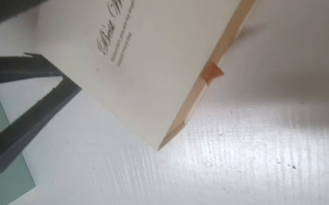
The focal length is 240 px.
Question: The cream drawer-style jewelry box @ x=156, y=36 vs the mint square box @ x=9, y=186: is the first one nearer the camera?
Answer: Yes.

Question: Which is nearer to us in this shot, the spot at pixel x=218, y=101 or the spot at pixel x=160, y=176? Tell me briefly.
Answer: The spot at pixel x=218, y=101 is closest.

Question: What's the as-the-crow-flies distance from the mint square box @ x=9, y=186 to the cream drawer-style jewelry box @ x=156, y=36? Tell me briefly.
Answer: approx 22.4 centimeters

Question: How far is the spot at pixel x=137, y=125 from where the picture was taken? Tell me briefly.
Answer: It's about 12.1 centimeters away.

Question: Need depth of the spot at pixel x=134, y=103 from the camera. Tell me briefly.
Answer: It's about 12.0 centimeters away.

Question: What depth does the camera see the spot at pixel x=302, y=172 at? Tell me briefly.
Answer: Its depth is about 12.6 centimeters.

